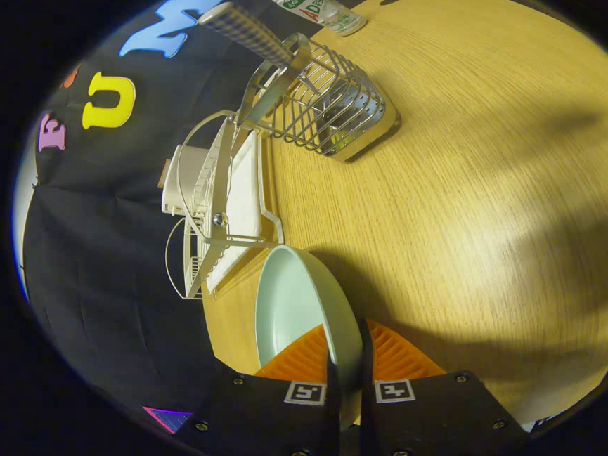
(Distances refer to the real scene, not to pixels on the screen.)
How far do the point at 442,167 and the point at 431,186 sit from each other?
0.02 meters

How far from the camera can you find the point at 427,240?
0.408 ft

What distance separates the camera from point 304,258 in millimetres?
144

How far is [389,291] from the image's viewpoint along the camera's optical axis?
142mm

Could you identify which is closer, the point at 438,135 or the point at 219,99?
the point at 438,135

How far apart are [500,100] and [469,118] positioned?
2.9cm

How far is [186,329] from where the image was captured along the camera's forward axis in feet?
2.83

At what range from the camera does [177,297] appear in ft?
2.96

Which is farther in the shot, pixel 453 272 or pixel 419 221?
pixel 419 221

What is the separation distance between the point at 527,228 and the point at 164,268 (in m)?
1.16

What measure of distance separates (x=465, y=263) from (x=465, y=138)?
8.9 centimetres

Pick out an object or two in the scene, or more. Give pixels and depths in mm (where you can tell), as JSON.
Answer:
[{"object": "checked texture", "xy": [244, 31]}, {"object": "wooden tabletop", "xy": [493, 180], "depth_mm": 91}, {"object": "clear plastic bottle", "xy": [314, 8]}, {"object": "white wire dish rack", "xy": [212, 215]}]

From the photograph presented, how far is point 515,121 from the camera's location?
0.08m

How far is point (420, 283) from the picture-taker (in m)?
0.12

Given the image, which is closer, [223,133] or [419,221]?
[419,221]

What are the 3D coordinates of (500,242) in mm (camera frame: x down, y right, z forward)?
(9, 100, 86)

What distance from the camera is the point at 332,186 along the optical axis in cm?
20.7

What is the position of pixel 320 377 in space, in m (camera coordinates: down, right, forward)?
(0.071, 0.003, 0.076)
